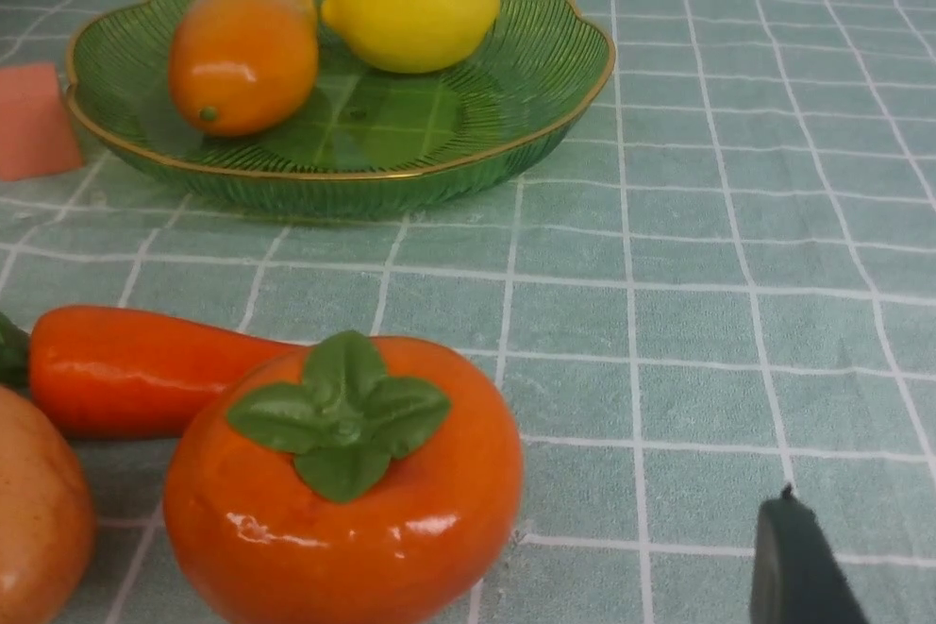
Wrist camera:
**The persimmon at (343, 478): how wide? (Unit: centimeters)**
8.8

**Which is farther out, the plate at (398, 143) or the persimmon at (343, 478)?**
plate

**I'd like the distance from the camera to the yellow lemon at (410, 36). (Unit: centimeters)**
43.5

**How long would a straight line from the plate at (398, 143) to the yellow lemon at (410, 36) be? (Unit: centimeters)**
6.2

